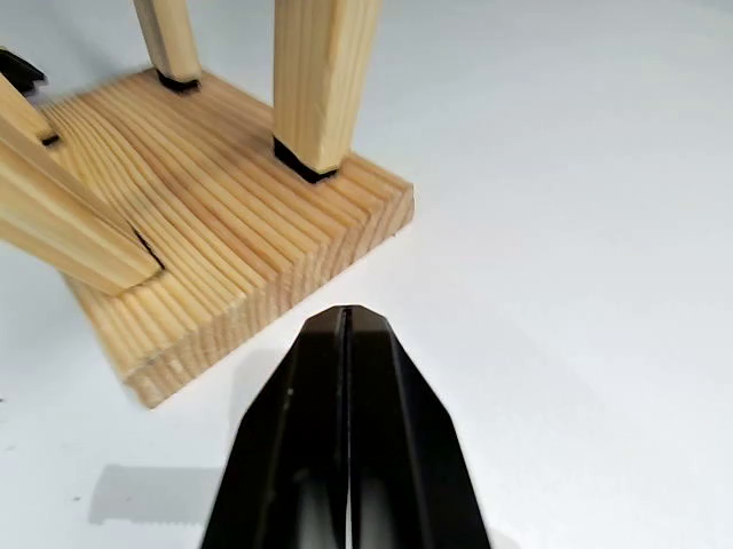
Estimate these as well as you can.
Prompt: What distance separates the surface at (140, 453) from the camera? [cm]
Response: 11.7 centimeters

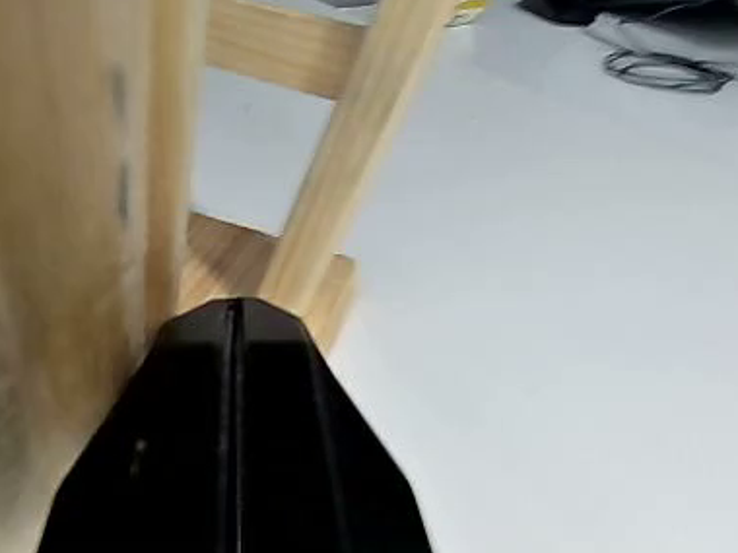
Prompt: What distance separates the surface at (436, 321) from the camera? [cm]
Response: 29.9 centimeters

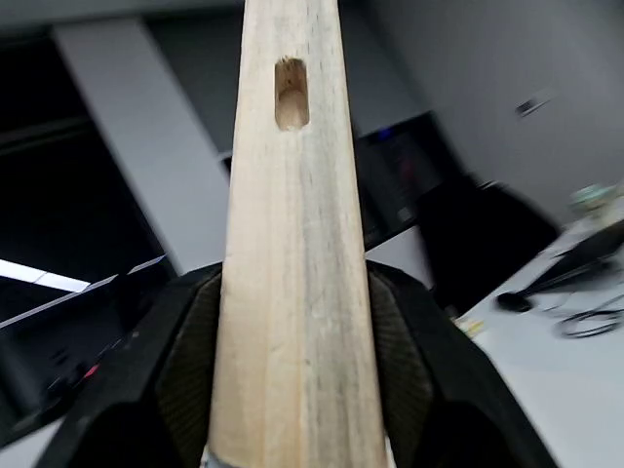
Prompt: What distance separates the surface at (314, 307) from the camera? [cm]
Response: 7.4 centimeters

